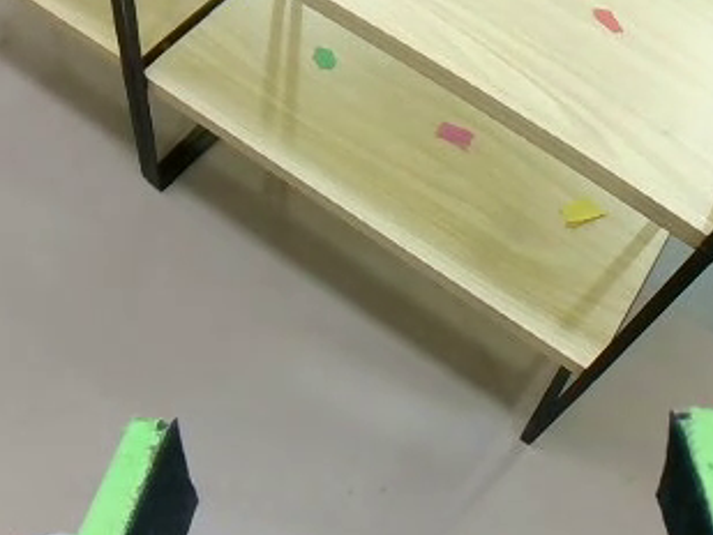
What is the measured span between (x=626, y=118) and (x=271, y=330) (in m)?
0.38

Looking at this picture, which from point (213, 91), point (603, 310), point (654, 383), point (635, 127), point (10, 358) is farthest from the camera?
point (654, 383)

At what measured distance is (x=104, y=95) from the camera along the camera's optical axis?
79.4cm

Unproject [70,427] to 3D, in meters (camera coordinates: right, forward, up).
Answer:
(-0.233, 0.642, -0.131)

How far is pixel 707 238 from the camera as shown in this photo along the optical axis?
389 millimetres

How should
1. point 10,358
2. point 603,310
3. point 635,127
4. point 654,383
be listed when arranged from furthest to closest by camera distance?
point 654,383
point 10,358
point 603,310
point 635,127

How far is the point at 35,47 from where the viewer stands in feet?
2.67

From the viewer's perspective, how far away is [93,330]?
683 mm

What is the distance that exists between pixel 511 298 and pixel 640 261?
0.11m

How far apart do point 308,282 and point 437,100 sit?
0.20 meters

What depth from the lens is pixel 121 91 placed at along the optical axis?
2.618 feet

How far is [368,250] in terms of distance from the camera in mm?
747

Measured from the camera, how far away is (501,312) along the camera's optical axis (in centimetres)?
55.6

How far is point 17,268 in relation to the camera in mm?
699

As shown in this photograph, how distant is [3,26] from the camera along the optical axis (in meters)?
0.82

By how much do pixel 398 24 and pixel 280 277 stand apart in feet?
1.12

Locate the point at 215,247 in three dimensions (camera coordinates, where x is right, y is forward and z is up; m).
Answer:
(-0.125, 0.732, 0.017)

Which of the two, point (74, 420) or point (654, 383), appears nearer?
point (74, 420)

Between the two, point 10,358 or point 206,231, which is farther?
point 206,231

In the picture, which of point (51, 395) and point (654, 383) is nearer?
point (51, 395)

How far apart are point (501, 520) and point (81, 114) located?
541 millimetres

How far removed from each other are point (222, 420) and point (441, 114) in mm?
299

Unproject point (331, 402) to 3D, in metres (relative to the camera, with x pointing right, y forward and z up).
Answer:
(-0.021, 0.678, -0.111)
